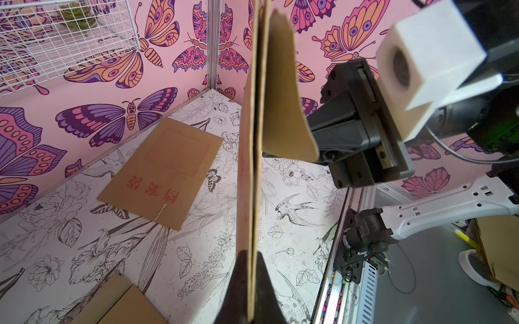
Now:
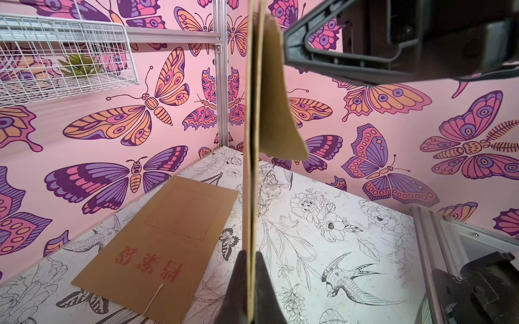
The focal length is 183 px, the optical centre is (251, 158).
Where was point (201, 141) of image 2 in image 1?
[190, 83]
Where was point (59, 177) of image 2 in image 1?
[67, 116]
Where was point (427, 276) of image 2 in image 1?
[343, 211]
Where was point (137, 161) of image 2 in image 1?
[132, 102]
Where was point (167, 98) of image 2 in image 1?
[157, 38]
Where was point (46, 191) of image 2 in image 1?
[58, 128]
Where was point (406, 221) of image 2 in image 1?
hidden
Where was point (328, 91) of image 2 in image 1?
[315, 59]
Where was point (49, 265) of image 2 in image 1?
[74, 185]
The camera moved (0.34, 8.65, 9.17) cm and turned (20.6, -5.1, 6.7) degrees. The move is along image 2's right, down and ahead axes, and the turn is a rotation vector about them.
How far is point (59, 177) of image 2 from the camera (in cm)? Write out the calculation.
Match in image 1: (67, 116)
Lens distortion: small
Without the rotation = (67, 116) rotated by (-20.6, 5.1, -6.7) degrees = (97, 202)
Shift in x = 97 − 59 = 38 px
Pixels from centre = 97 − 251 = -154 px
Depth = (focal length × move right − pixels from centre × move ahead) ÷ shift = (183 × 0.34 − (-154) × 9.17) ÷ 38 = (62.22 − (-1412.18)) ÷ 38 = 1474.4 ÷ 38 = 38.8 cm
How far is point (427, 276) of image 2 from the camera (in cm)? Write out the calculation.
Match in image 1: (343, 211)
Lens distortion: small, but non-square pixels can throw off triangulation
Depth ≈ 39.3 cm
